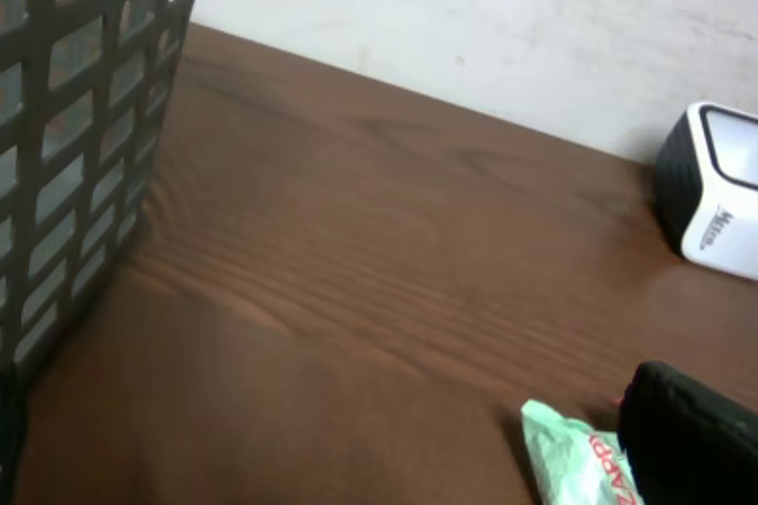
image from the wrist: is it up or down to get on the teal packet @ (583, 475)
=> Down.
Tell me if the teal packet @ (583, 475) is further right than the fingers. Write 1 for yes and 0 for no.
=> 1
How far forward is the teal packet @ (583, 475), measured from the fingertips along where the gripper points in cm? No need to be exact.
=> About 11 cm.
